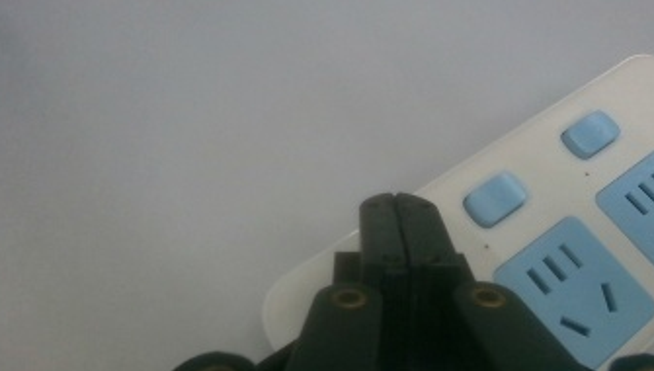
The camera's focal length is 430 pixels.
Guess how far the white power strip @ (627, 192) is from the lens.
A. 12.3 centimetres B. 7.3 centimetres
A. 12.3 centimetres
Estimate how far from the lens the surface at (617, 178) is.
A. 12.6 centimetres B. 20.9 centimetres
A. 12.6 centimetres
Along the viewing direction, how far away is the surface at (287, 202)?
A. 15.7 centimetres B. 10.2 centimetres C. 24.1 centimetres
A. 15.7 centimetres
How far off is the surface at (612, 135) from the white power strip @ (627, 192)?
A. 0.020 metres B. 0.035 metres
A. 0.020 metres
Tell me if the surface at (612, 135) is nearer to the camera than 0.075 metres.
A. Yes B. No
B. No
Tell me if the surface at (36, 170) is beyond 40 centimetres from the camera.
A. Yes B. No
B. No
